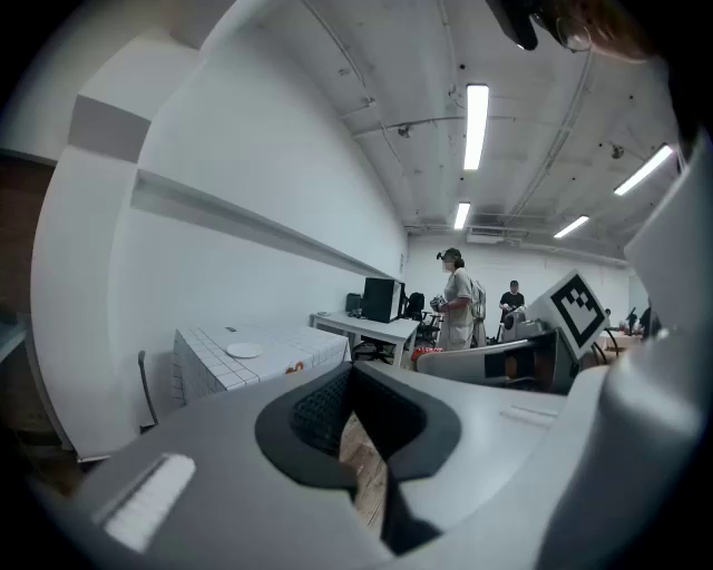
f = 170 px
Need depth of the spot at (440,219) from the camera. The spot at (440,219) appears at a camera distance of 13.5 feet.
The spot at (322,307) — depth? From where the picture was taken, the spot at (322,307) is about 6.1 feet away.
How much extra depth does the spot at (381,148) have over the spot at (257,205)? Seen from the camera, the spot at (381,148) lies further off than the spot at (257,205) by about 3.9 feet.
